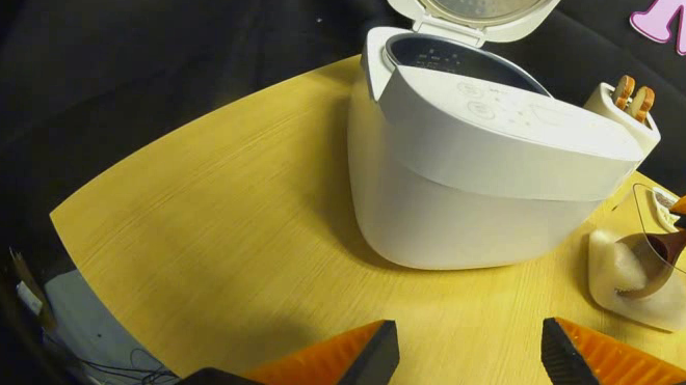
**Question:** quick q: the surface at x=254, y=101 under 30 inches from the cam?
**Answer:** yes

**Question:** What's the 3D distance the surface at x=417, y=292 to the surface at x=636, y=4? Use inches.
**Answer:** roughly 30.0 inches

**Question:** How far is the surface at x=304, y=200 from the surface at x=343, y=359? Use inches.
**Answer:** roughly 8.4 inches

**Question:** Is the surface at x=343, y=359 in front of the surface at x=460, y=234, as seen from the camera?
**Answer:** yes

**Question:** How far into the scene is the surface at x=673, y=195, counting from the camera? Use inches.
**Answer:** roughly 19.2 inches

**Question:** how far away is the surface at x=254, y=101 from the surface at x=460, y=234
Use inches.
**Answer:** roughly 13.3 inches

